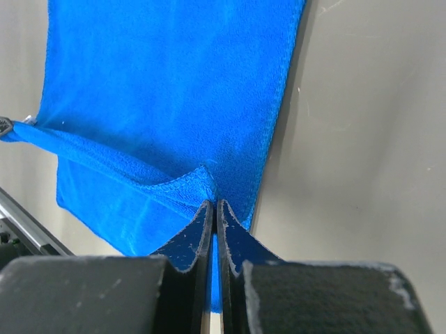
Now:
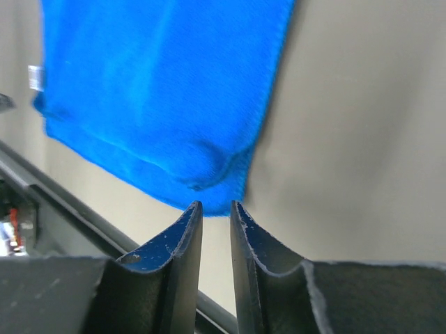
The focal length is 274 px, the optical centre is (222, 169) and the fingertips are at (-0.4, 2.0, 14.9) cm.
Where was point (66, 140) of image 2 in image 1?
[77, 212]
